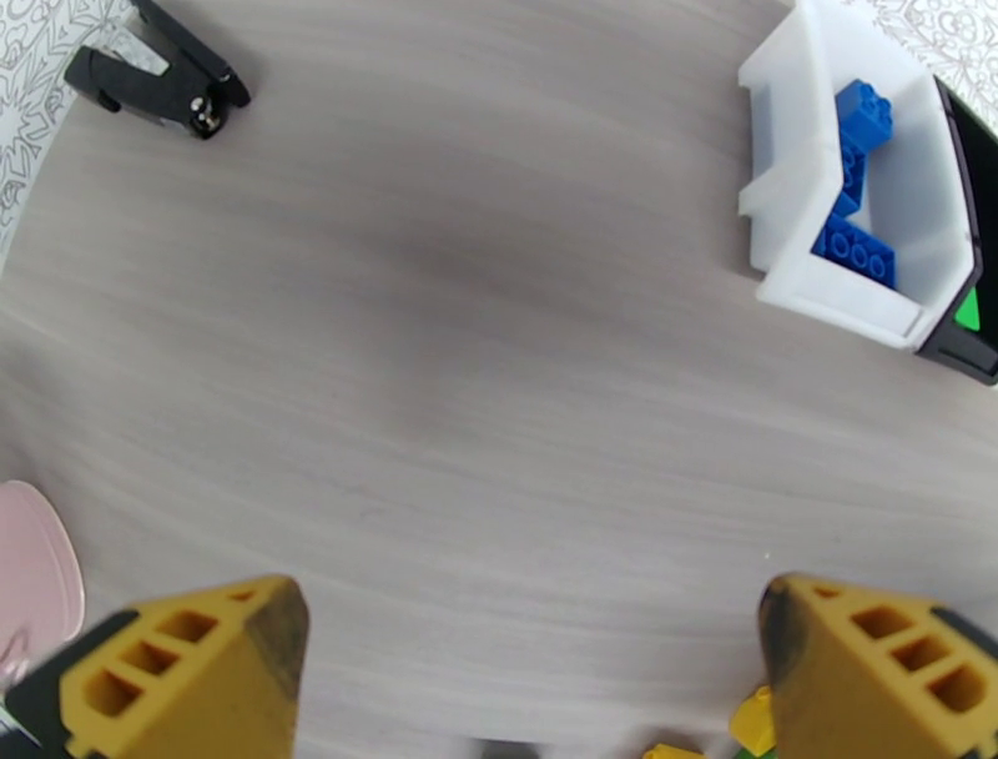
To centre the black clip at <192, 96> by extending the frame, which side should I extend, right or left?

Left

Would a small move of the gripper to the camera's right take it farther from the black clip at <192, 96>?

Yes

